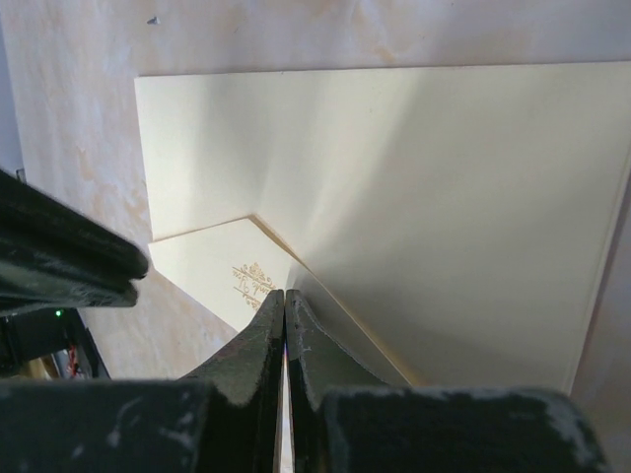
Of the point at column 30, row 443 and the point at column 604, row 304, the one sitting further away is the point at column 604, row 304.
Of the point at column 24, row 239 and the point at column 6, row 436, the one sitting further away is the point at column 24, row 239.
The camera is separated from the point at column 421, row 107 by 99 millimeters.
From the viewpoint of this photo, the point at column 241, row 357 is 87 millimeters away.
